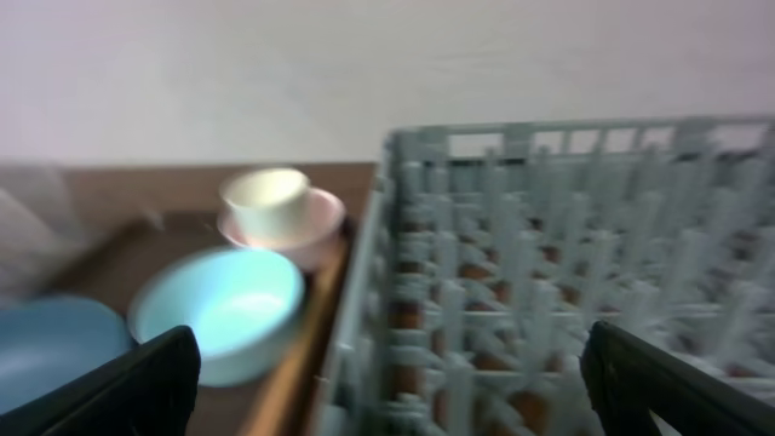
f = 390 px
> Is 70 cm more than the distance from the fingertips to the light-blue bowl at (218, 308)?
A. No
B. Yes
B
